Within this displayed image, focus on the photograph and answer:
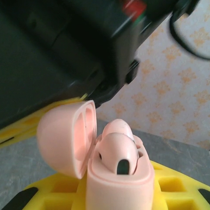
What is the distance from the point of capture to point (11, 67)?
0.063m

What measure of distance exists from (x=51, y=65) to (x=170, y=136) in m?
0.684

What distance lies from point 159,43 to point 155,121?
29.2 cm

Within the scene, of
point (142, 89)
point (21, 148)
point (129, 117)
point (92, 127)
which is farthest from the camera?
point (129, 117)

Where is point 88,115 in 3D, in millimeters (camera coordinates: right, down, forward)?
(-7, 5, 80)

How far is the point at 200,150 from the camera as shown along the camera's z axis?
562 mm

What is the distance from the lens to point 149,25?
0.083m

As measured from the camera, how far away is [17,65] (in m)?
0.063

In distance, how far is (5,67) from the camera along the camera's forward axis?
63 mm

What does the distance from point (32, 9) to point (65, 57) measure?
0.028 m

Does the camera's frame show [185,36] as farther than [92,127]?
Yes

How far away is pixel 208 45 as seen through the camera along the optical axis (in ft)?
1.670

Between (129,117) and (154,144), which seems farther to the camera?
(129,117)

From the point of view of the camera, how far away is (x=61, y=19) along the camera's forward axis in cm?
6.7

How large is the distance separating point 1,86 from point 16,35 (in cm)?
1.9

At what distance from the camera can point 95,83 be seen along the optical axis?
0.076 m

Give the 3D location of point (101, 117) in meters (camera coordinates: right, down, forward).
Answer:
(-0.013, 0.054, 0.744)

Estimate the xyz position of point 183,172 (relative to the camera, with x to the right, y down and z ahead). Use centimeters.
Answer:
(22.0, 19.0, 46.8)

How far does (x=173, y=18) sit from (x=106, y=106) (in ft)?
2.053

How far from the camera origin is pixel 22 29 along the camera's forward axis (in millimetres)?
69

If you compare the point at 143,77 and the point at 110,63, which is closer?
the point at 110,63

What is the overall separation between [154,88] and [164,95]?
0.140ft

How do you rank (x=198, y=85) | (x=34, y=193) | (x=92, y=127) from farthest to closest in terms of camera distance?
(x=198, y=85), (x=92, y=127), (x=34, y=193)
